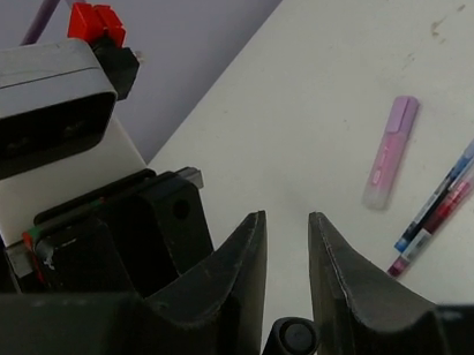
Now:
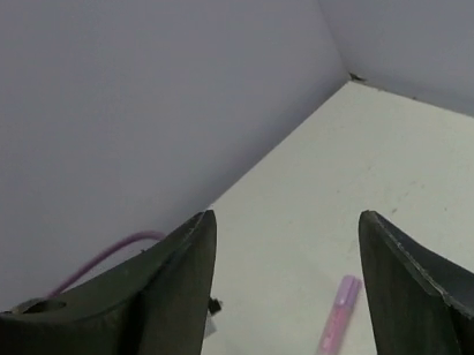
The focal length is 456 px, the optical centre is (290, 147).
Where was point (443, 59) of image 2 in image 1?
out of view
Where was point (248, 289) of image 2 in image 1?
[287, 130]
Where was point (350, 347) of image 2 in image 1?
[406, 180]
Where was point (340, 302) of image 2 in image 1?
[393, 129]
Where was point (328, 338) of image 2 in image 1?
[378, 171]
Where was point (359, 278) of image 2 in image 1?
[416, 98]
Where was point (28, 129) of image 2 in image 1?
out of view
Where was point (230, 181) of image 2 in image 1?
[264, 17]
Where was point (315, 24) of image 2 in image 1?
out of view
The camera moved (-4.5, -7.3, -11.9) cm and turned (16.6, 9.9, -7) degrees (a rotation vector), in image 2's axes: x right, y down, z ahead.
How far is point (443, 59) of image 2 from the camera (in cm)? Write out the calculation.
In image 1: out of view, so can't triangulate
Estimated depth ≈ 70.0 cm
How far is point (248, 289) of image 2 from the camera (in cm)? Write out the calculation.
In image 1: (287, 130)
Lens distortion: small
Corrected for the turn = (287, 130) rotated by (-16.6, -9.9, 7) degrees = (199, 260)
Parallax in x = 199 - 248 = -49 px
Pixels from centre = 199 - 290 = -91 px
Depth = (focal length · move right - pixels from centre · move ahead) / parallax = (456 · (-4.5) - (-91) · (-11.9)) / (-49) = (-2052 - 1082.9) / (-49) = -3134.9 / (-49) = 64.0 cm
